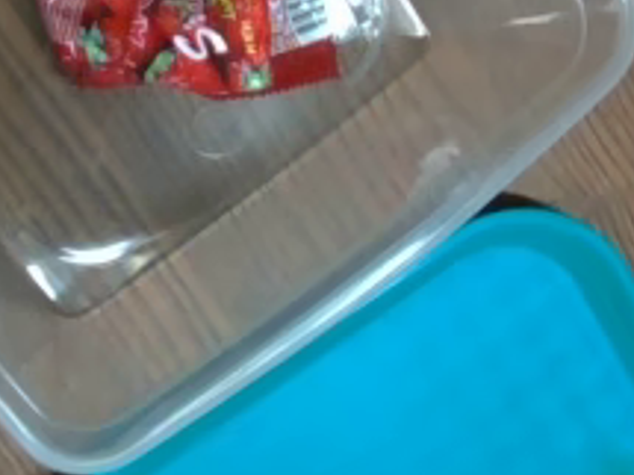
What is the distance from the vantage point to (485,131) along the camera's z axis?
0.838 ft

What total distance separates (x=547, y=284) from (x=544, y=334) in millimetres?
19

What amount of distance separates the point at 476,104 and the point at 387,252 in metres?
0.116

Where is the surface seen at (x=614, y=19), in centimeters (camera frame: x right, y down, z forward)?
(7.2, -5.4, 24.3)

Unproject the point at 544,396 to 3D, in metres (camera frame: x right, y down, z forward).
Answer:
(0.082, 0.058, 0.366)

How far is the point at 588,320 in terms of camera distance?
36.6 centimetres

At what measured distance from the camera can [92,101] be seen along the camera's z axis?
12.02 inches

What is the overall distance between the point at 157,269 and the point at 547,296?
14.2 cm

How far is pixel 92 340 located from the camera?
31.8 cm

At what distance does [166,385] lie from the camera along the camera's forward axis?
0.326 meters

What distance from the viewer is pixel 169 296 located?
32.3 centimetres

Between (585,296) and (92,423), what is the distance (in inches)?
7.84

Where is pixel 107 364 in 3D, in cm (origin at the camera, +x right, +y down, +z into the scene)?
(-7.2, 4.3, 32.1)

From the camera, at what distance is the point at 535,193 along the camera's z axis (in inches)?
14.05

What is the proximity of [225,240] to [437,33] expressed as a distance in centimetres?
10.1

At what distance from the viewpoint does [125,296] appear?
0.319 meters

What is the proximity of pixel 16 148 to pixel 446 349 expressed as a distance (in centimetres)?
16.6

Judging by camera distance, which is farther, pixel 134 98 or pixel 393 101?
pixel 393 101

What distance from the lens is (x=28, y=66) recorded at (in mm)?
298

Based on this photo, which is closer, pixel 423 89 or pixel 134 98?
pixel 134 98
